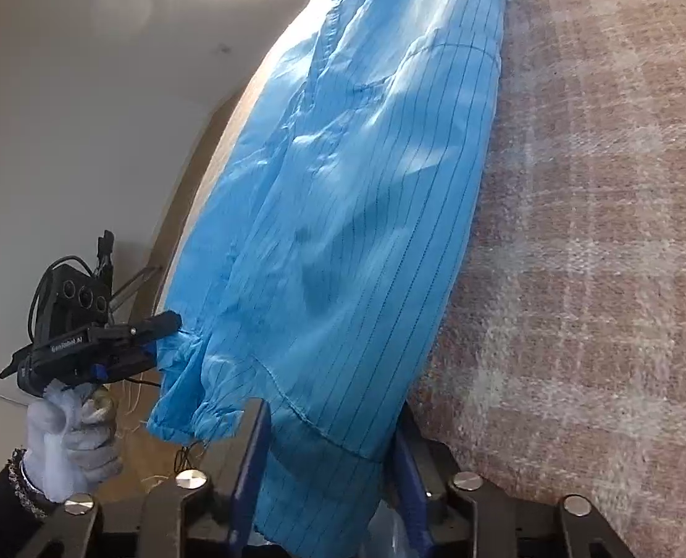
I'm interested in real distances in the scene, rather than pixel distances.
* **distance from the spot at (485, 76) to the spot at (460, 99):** 0.6 in
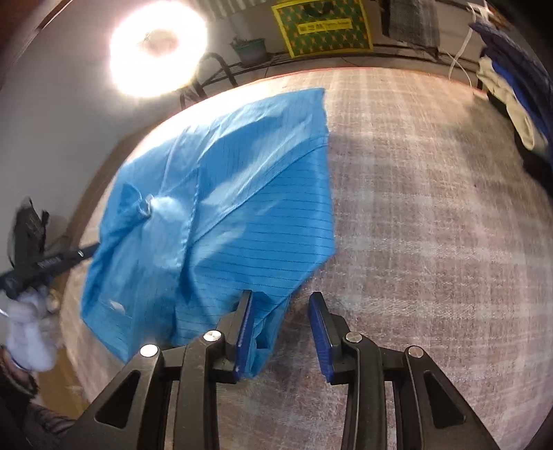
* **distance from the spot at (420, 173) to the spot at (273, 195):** 4.8 in
